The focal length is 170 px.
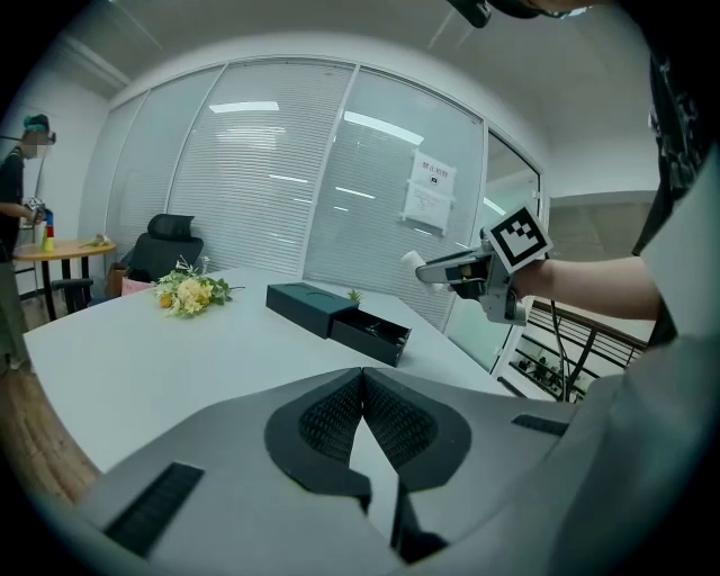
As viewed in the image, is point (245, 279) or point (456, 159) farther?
point (456, 159)

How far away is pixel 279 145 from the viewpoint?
0.808m

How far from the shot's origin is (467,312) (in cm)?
205.0

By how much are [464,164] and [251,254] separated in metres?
1.619

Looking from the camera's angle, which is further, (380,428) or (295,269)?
(295,269)

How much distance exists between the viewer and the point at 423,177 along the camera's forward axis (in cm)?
98.1

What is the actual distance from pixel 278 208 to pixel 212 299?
0.711 meters

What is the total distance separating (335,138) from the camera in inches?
33.79

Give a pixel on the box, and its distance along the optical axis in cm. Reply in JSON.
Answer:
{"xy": [307, 304], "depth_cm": 40.5}

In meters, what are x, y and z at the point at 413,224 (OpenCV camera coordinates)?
(0.342, -0.408, 1.046)

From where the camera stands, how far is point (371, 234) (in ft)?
3.351

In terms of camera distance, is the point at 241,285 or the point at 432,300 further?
the point at 432,300

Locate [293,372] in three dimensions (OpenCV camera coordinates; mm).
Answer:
(-115, 146, 258)

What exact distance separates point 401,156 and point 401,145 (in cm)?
8.8

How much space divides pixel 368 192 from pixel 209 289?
949 millimetres

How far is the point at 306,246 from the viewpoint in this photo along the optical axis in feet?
3.126

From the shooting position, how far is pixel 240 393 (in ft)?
0.604

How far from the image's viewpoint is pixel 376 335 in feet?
1.502
